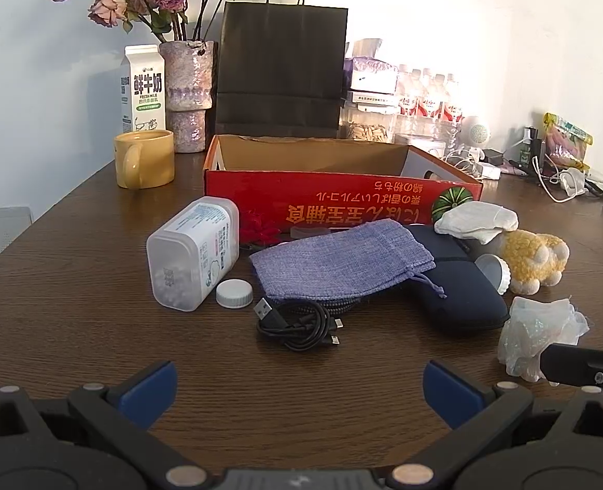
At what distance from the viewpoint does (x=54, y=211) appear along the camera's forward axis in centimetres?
45.6

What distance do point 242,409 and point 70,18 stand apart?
3.187 ft

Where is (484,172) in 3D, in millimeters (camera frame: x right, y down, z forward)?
(408, -166, 790)

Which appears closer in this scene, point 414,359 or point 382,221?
point 414,359

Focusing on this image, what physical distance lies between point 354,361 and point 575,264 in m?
0.377

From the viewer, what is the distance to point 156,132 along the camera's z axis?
588mm

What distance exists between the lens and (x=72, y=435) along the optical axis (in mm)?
76

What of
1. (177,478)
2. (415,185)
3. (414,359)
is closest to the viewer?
(177,478)

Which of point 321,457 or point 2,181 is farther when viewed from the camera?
point 2,181

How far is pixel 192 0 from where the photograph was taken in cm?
71.5

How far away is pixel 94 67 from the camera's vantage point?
76.3 cm

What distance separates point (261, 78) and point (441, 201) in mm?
477

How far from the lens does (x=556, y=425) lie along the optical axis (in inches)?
2.57

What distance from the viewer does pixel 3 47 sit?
68.8cm

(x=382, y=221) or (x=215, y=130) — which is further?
(x=215, y=130)

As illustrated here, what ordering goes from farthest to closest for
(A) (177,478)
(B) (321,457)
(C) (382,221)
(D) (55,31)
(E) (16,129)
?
(E) (16,129)
(D) (55,31)
(C) (382,221)
(B) (321,457)
(A) (177,478)

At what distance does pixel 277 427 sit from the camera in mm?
195

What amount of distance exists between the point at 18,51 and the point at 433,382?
1113 millimetres

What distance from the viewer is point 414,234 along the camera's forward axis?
34.7cm

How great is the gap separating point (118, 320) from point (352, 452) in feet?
0.634

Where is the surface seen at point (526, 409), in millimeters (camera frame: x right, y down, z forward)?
(54, 39, 76)

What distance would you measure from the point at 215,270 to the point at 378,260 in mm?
133

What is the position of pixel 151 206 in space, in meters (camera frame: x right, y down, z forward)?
(-0.196, -0.053, 0.481)
